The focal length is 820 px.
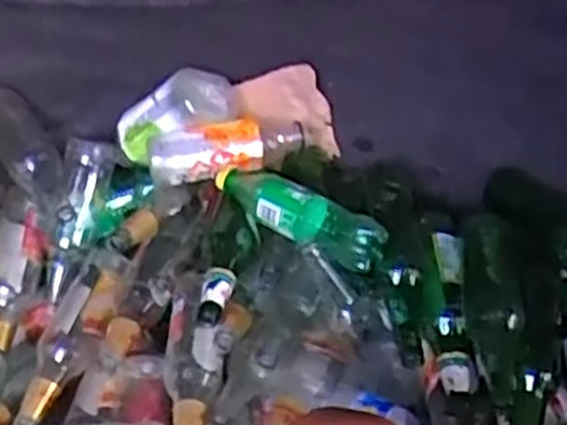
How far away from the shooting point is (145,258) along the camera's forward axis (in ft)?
3.627

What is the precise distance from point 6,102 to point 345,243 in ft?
1.820

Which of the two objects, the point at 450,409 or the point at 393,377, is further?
the point at 393,377

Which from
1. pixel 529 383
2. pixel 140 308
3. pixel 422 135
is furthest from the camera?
pixel 422 135

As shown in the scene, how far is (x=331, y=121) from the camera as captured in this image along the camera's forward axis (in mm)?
1092

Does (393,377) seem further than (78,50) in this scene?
No

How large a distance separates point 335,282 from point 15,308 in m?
0.427

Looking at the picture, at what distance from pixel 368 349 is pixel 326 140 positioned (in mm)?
281

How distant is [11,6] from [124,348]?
1.623 feet

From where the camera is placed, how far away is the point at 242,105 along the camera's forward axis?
1045mm

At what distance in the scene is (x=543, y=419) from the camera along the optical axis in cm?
91.6

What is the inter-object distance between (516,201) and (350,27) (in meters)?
0.297

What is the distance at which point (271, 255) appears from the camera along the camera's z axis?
1.036m

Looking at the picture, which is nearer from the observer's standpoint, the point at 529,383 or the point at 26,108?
the point at 529,383

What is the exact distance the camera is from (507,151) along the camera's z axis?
1.084 meters

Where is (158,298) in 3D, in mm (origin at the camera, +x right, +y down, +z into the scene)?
(-155, 107, 1022)

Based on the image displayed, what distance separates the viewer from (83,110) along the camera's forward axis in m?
1.224

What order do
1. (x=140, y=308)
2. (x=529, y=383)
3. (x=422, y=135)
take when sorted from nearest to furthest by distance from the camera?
(x=529, y=383) → (x=140, y=308) → (x=422, y=135)

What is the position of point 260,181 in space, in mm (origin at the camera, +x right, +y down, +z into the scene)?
(-28, -39, 1012)

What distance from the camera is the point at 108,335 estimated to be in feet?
3.283

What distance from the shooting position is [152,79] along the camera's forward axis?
114.4cm

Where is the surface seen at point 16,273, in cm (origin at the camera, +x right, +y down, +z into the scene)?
(-35.7, 8.2, 110.3)

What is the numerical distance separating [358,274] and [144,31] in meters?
0.437
